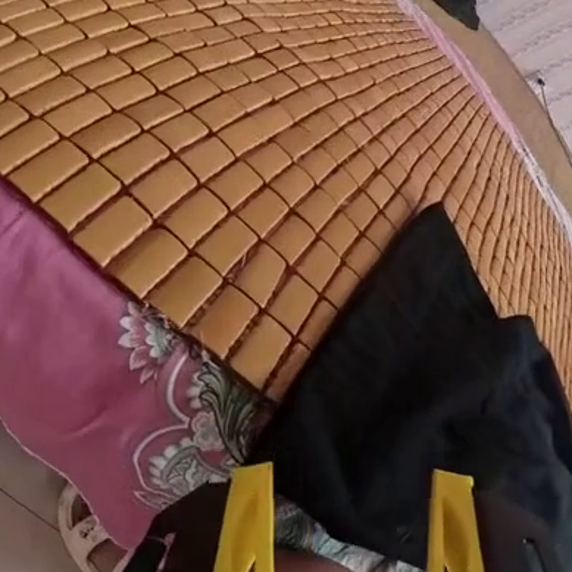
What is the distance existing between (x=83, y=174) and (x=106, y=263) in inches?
2.28

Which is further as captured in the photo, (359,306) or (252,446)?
(359,306)

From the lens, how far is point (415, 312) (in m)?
0.332

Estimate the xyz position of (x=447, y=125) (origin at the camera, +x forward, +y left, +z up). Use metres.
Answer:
(0.612, -0.227, 0.260)

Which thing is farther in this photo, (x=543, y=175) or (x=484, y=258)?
(x=543, y=175)

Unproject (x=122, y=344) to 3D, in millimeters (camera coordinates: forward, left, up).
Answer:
(205, 82, -25)

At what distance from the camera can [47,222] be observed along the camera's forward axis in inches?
7.98

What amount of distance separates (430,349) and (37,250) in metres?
0.278

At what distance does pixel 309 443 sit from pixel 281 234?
13.8cm

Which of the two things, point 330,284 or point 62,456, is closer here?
point 62,456

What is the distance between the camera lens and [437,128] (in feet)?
1.887

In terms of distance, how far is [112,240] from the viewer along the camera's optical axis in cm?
21.5

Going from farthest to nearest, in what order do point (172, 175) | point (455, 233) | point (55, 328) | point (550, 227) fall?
point (550, 227), point (455, 233), point (172, 175), point (55, 328)

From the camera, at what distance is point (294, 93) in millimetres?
379

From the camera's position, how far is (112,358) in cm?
20.3

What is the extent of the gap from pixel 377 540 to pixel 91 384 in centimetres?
18.8

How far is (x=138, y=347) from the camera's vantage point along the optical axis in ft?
0.677

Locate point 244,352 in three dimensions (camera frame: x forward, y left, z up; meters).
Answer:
(0.227, 0.023, -0.035)

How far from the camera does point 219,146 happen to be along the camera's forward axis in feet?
0.954

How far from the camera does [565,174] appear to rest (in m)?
1.313

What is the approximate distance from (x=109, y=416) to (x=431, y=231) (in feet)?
1.057

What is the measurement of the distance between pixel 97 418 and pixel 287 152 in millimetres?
232

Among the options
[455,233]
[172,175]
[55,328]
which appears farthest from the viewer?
[455,233]
